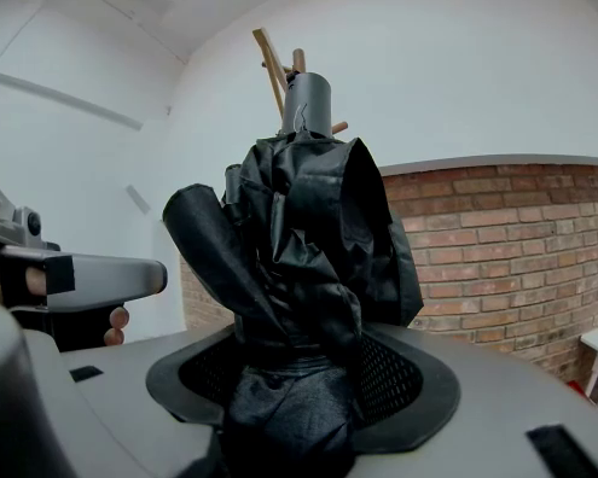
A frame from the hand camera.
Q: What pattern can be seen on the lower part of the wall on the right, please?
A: Rows of bricks with mortar lines
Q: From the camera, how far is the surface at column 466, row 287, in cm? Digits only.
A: 46.6
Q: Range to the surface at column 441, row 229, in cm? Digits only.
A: 51.2
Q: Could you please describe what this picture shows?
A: A bundle of shiny black fabric sits upright on a grey surface with a dark mesh-lined opening, in front of a white wall with exposed brick along its lower part, while a hand holds a grey device at the left.
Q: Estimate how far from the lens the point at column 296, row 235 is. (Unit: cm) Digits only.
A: 8.2
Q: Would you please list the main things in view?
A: Black fabric, a grey surface, a grey handheld device, a hand, wooden pegs, a brick wall
